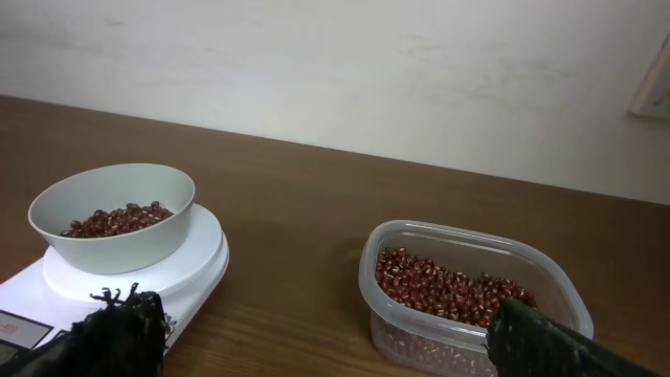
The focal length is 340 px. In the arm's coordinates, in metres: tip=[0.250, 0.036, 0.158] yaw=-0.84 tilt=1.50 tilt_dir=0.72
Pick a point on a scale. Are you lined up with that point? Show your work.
Scale: pixel (47, 302)
Going straight down, the gripper lands: below the picture
Offset right in the picture ~ -0.209 m
Offset up in the picture ~ 0.117 m
Picture right, in the arm's axes = (cos(yaw), sin(yaw)) = (cos(-0.84), sin(-0.84)) = (0.667, -0.745)
Picture up, in the arm's axes = (-sin(yaw), cos(yaw)) = (0.745, 0.667)
Move = offset right * picture right + offset up * picture up = -0.209 * (0.667, -0.745) + 0.117 * (0.745, 0.667) = (-0.052, 0.234) m
Target = tip + move = (0.250, 0.036) + (-0.052, 0.234) = (0.198, 0.270) m
Length of the move = sqrt((-0.052)**2 + 0.234**2) = 0.240 m
Lined up (within 0.02 m)? 0.240 >= 0.02, so no
